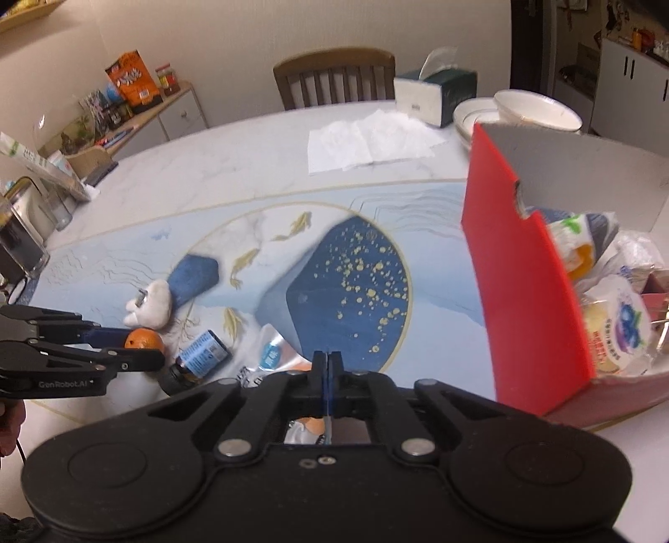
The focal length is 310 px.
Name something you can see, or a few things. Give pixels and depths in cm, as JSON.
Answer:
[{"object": "red-sided box", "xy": [523, 276], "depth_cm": 14.7}]

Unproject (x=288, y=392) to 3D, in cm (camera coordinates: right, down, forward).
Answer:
(-1.2, 3.2, 8.9)

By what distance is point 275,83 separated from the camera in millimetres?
1031

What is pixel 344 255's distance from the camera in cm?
28.5

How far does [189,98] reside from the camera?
1.006 meters

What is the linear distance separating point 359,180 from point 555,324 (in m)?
0.292

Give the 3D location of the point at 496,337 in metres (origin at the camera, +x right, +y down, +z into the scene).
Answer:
(0.117, 0.036, 0.193)

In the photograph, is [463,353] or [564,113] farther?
[564,113]

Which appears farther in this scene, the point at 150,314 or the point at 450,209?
the point at 450,209

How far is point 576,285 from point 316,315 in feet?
0.662

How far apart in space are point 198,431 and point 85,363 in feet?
0.505

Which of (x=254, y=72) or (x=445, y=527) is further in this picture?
(x=254, y=72)

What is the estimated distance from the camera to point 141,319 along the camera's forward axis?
0.837ft

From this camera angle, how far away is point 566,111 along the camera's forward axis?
0.260m

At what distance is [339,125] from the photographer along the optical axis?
0.456 m

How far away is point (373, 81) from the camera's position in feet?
3.137

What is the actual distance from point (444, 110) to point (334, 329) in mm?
378

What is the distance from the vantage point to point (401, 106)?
0.438 meters
